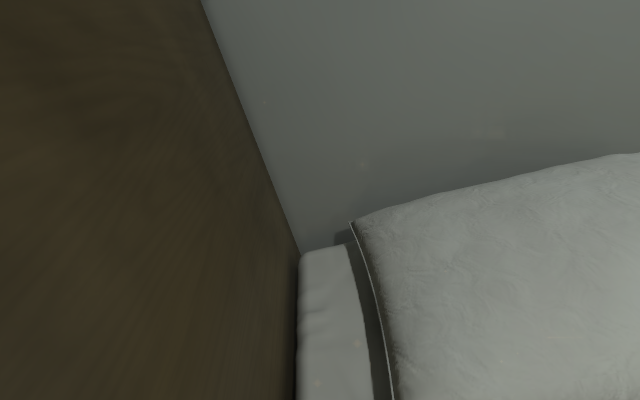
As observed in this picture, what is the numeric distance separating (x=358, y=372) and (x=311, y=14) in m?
0.620

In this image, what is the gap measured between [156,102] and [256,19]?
0.332 m

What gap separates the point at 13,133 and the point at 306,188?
59.6cm

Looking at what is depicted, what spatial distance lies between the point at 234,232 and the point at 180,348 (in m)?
0.192

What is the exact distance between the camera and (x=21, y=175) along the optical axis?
164mm

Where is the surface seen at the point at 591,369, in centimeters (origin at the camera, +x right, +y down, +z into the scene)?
(27.5, 17.2, 30.2)

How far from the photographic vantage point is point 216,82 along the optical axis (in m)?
0.507

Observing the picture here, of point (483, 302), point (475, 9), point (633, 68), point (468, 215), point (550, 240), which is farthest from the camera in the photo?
point (633, 68)

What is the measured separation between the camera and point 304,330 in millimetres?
550

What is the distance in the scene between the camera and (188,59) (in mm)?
417

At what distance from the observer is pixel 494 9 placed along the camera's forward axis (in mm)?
556

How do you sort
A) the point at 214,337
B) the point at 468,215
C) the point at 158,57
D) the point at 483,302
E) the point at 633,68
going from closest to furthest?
the point at 214,337 < the point at 158,57 < the point at 483,302 < the point at 468,215 < the point at 633,68

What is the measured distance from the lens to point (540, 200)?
458 millimetres

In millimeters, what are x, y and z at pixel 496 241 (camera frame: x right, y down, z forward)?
(251, 59, 423)

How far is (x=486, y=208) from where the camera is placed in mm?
484

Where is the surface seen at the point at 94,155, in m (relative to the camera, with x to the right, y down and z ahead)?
(-0.164, -0.032, 0.217)

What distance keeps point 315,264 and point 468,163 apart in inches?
17.54

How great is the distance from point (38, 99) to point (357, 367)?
1.621ft

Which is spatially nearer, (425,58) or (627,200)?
(627,200)

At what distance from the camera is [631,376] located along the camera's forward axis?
11.66 inches

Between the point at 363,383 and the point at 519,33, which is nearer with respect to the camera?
the point at 363,383

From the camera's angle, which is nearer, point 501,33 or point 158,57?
point 158,57

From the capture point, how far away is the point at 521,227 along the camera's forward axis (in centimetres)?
42.8
